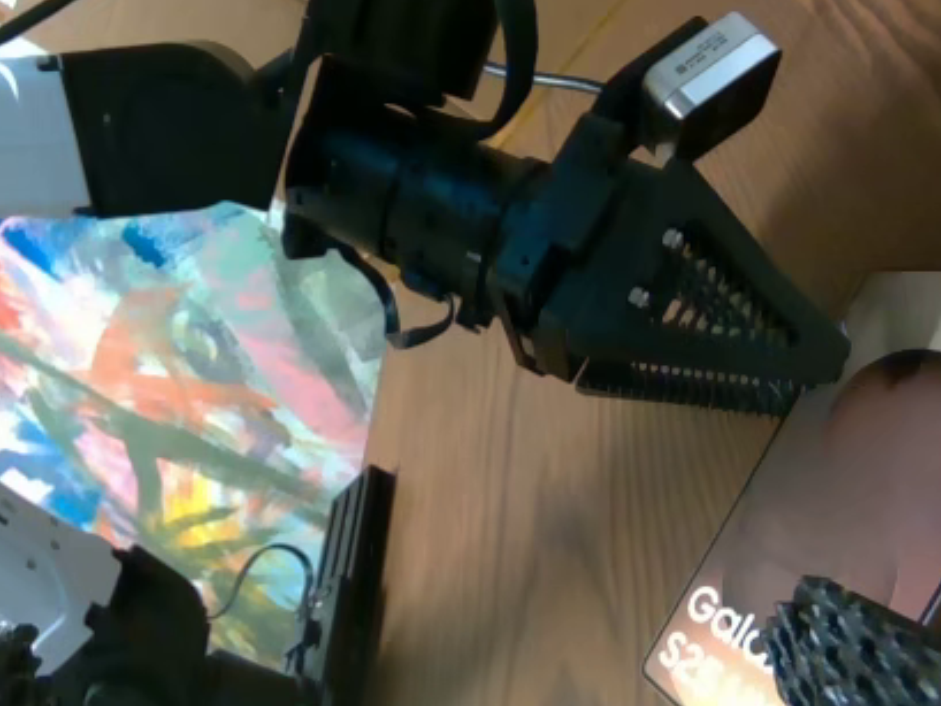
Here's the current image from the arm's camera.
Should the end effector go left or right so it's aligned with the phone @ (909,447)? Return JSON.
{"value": "right"}
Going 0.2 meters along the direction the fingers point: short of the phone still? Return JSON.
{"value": false}
